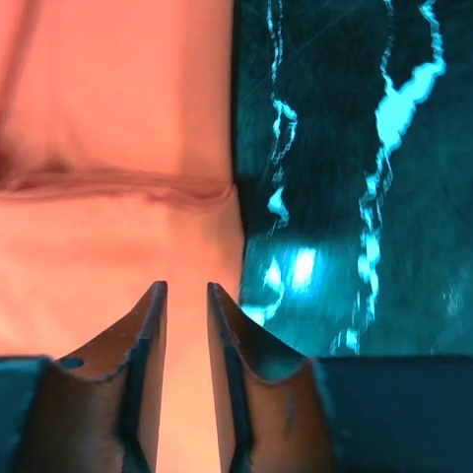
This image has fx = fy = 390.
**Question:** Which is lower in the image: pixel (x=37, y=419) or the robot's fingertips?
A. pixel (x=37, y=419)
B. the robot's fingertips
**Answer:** A

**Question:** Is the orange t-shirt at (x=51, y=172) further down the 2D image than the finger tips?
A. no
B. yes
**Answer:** A

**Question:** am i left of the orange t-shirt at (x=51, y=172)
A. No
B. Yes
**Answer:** A

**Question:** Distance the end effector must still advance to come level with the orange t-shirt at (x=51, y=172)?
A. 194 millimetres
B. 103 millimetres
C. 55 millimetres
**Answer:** C

